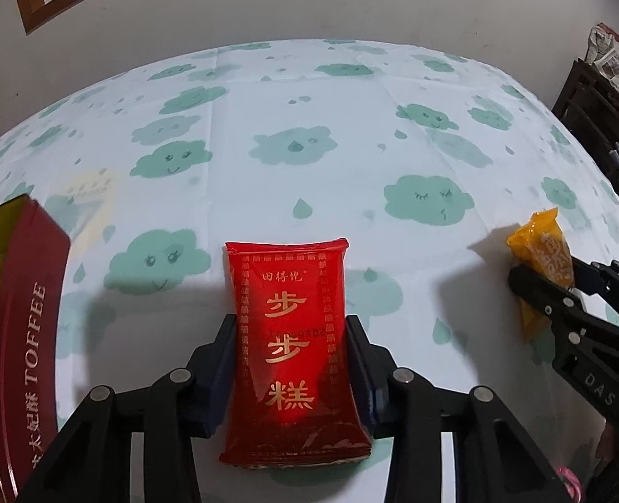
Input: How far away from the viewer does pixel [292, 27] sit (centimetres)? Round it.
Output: 74 centimetres
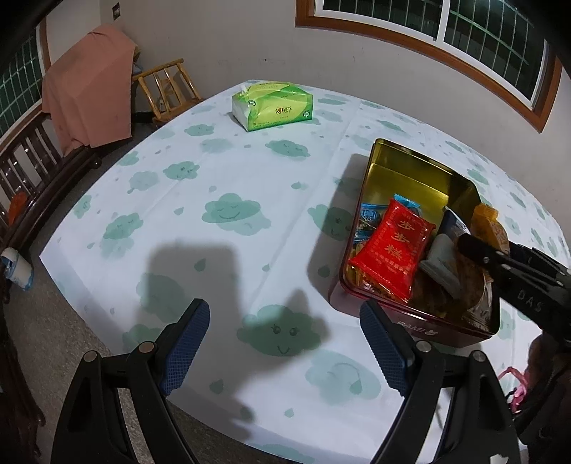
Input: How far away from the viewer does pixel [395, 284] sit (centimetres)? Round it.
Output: 16 centimetres
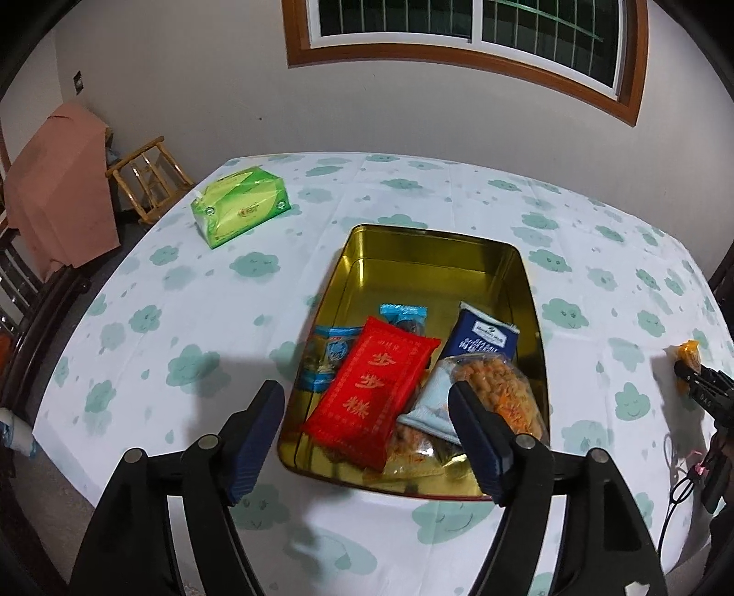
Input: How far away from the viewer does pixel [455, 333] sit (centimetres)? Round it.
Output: 21 centimetres
